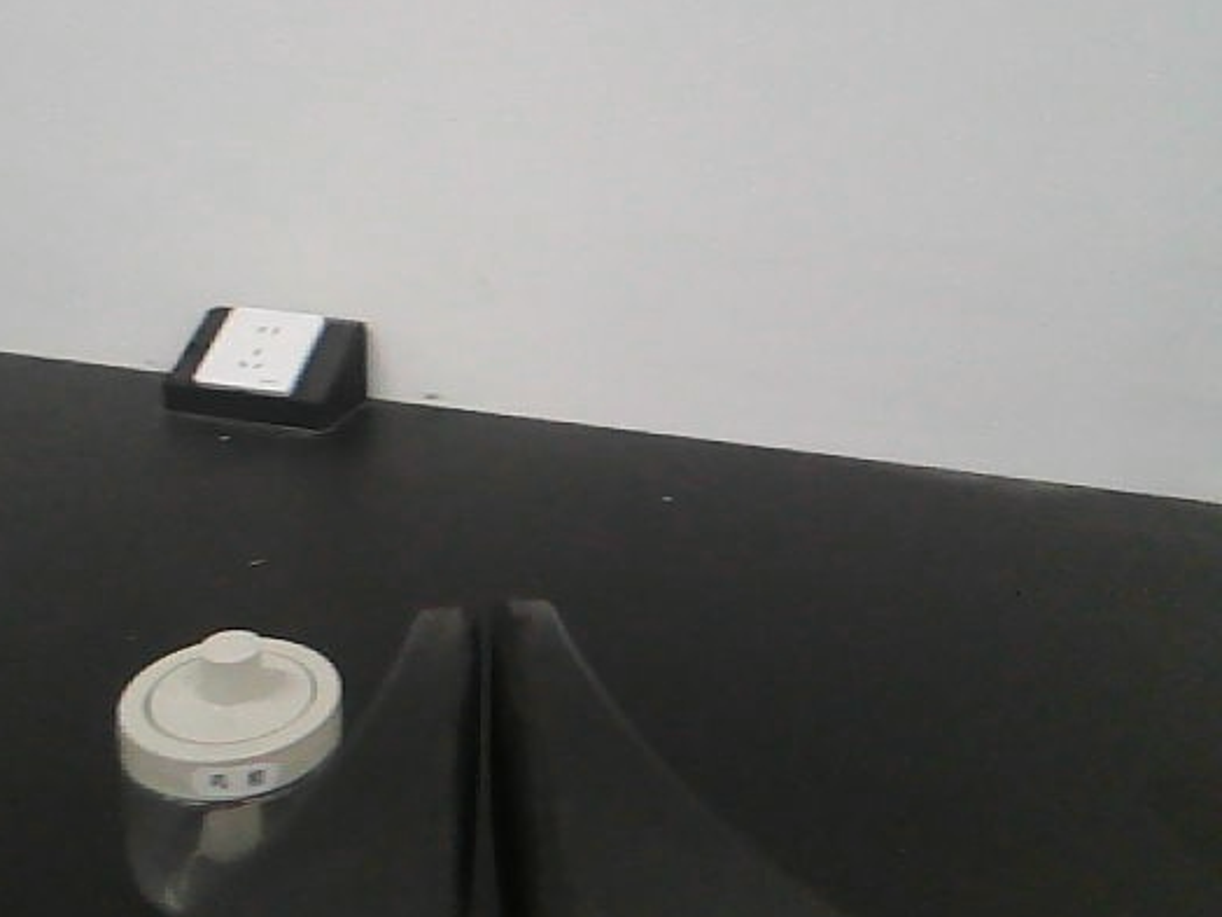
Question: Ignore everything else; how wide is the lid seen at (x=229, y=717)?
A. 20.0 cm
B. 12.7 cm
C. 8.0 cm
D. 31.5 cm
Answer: C.

